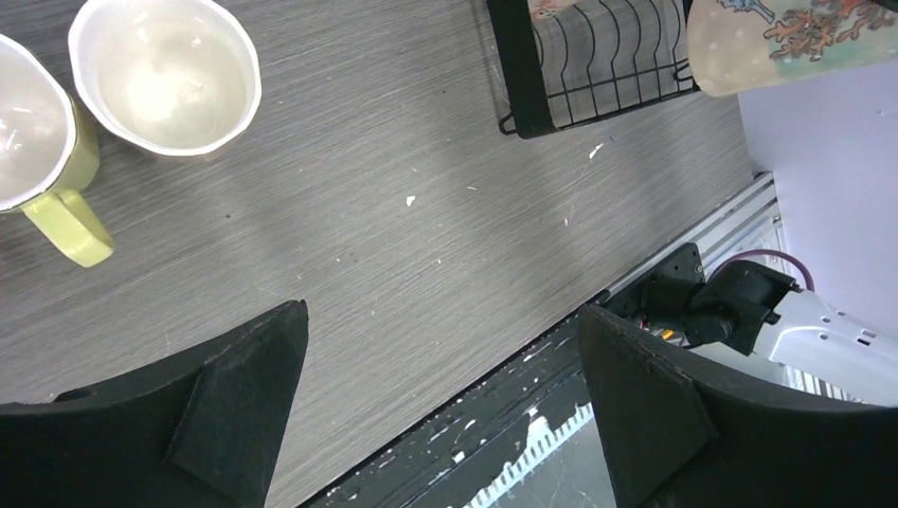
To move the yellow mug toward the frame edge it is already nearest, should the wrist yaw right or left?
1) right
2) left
1) right

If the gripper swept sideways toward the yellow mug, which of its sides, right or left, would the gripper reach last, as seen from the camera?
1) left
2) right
1) left

